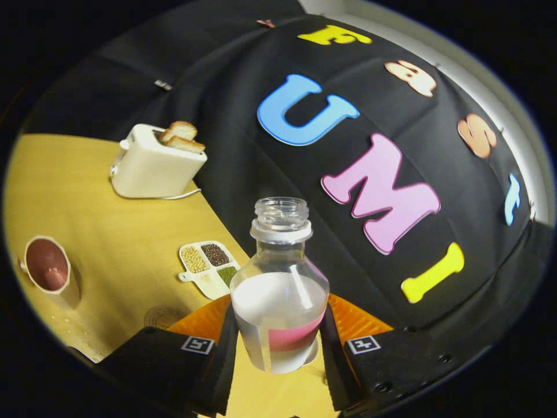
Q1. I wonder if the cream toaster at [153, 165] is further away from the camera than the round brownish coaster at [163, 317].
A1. Yes.

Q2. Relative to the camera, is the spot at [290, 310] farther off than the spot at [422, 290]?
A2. No.

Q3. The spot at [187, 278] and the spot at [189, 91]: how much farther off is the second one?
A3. Around 37.2 centimetres.

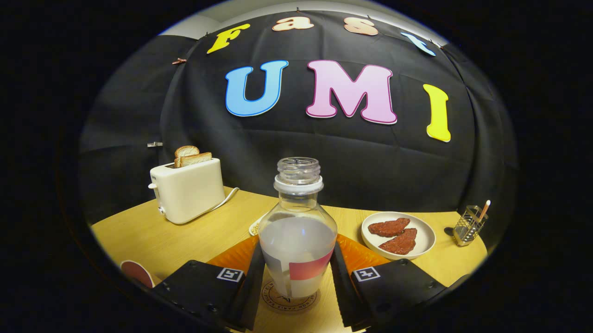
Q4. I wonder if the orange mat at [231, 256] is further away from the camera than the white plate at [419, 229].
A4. No.

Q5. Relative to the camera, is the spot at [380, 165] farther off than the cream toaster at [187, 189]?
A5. Yes.

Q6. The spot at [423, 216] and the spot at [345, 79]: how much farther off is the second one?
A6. Around 9.2 centimetres.

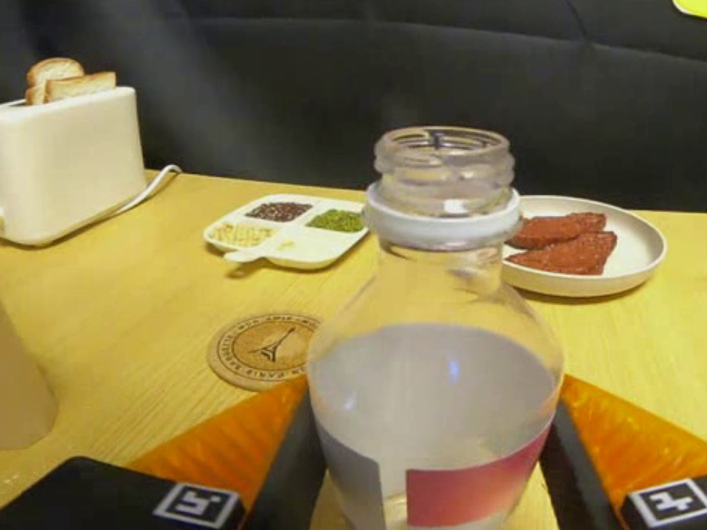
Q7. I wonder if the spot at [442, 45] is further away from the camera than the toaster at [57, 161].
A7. Yes.

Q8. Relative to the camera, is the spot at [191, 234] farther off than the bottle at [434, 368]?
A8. Yes.

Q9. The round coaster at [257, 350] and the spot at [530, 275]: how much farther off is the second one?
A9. Around 6.9 centimetres.

